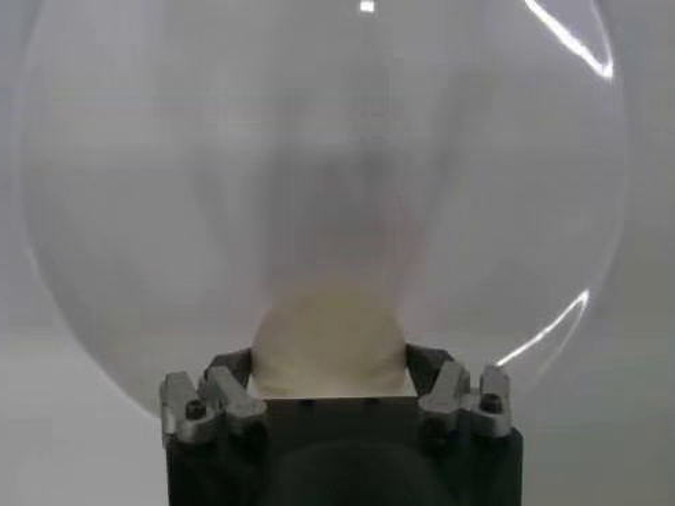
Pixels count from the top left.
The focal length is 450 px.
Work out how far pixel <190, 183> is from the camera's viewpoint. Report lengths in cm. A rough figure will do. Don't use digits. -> twenty-four centimetres
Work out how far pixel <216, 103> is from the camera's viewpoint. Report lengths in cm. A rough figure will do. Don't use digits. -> twenty-four centimetres
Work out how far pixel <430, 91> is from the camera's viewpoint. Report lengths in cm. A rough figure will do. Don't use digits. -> twenty-six centimetres
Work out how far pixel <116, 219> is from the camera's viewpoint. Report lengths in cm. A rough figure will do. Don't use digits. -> twenty-three centimetres
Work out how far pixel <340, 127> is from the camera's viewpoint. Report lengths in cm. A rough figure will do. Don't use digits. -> twenty-five centimetres
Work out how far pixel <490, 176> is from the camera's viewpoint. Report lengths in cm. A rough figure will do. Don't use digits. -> twenty-seven centimetres
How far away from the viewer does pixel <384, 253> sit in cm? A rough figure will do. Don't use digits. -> twenty-seven centimetres
